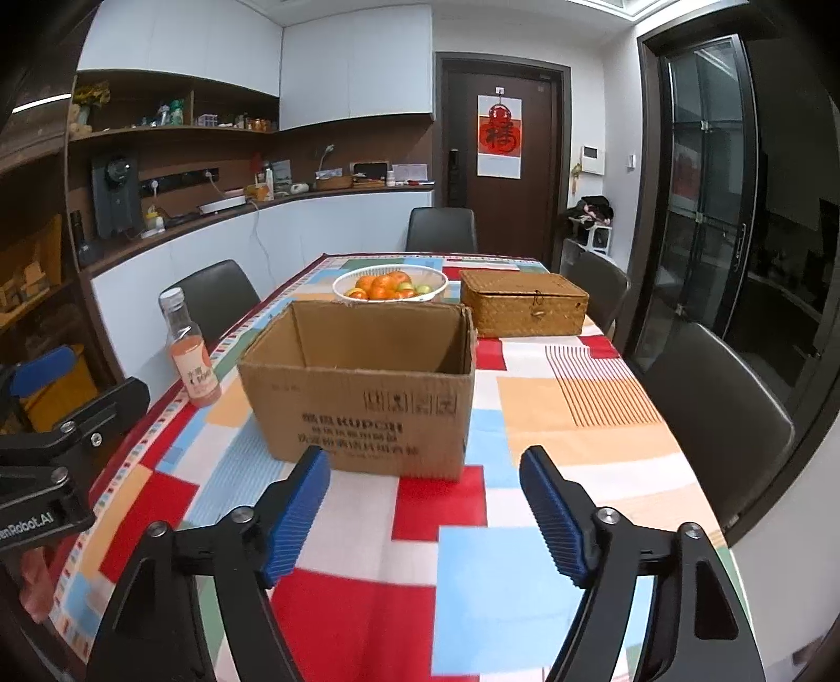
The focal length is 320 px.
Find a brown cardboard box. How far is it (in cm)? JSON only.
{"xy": [374, 384], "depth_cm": 27.3}
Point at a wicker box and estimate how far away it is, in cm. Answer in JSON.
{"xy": [508, 301], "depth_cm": 59.8}
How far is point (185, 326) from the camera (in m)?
0.392
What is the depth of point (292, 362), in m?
0.410
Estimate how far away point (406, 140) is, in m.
1.869
